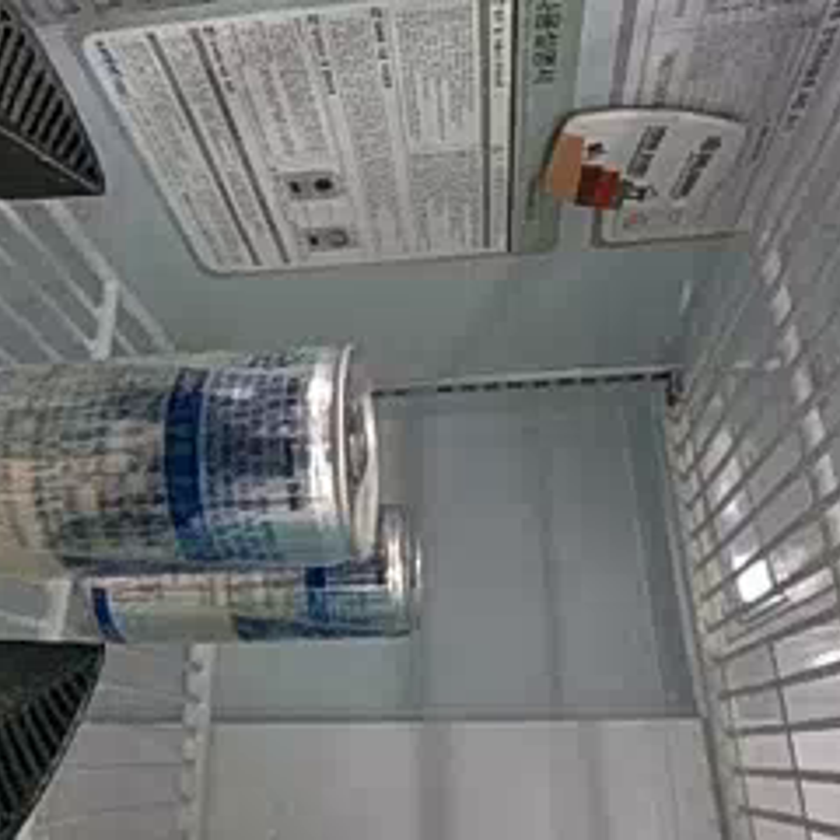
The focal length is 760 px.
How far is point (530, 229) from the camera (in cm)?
33.0
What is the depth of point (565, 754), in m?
0.393
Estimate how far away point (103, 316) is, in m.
0.332
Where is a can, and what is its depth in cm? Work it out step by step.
Position in the image: (43, 470)
Edges: (74, 364), (82, 570)
Span in pixels = sqrt((82 - 74)**2 + (570 - 364)**2) = 206 px
Actual span ~ 4.7 cm
Distance = focal length * actual span / span in pixels = 760 * 4.7 / 206 = 17.3 cm
